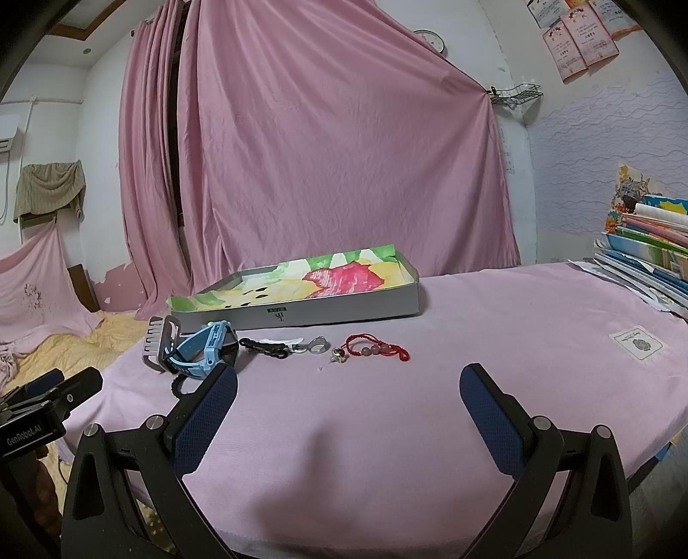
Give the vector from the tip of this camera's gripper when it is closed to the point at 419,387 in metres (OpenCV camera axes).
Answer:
(0.054, 0.036, 0.055)

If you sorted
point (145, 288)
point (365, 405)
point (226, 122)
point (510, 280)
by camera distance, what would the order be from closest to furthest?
1. point (365, 405)
2. point (510, 280)
3. point (226, 122)
4. point (145, 288)

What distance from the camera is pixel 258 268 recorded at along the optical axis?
0.553 metres

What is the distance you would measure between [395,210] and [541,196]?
2.671 ft

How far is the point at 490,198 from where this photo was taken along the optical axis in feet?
3.397

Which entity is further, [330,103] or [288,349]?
[330,103]

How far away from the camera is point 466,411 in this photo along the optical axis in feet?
0.489

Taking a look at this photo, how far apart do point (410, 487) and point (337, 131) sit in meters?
1.223

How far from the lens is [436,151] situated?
100.7 cm

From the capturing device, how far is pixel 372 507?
9.8cm

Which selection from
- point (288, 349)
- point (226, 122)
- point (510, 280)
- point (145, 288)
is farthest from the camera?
point (145, 288)

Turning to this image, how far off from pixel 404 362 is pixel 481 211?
42.88 inches

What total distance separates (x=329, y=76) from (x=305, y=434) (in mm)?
1332

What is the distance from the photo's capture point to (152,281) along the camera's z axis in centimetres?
149.6

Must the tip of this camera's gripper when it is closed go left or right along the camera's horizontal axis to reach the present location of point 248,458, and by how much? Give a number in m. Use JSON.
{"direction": "left", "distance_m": 0.063}

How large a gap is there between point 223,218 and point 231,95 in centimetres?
64.1

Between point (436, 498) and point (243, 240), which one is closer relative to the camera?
point (436, 498)

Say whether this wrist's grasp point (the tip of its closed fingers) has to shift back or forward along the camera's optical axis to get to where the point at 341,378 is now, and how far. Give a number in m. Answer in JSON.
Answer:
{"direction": "forward", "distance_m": 0.081}

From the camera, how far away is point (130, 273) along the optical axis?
4.939 feet

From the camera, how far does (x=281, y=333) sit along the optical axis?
0.300m

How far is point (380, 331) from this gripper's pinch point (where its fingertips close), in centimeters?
15.2

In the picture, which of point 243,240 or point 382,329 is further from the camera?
point 243,240

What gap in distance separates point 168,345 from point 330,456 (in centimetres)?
19.9

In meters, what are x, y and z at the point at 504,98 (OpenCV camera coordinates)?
(0.799, -0.963, 0.885)

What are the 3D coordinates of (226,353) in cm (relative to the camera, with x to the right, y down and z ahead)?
(-11.2, 6.0, 22.5)

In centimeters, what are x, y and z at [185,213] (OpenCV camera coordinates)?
(-79.2, -37.6, 109.0)

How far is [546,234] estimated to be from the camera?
1058mm
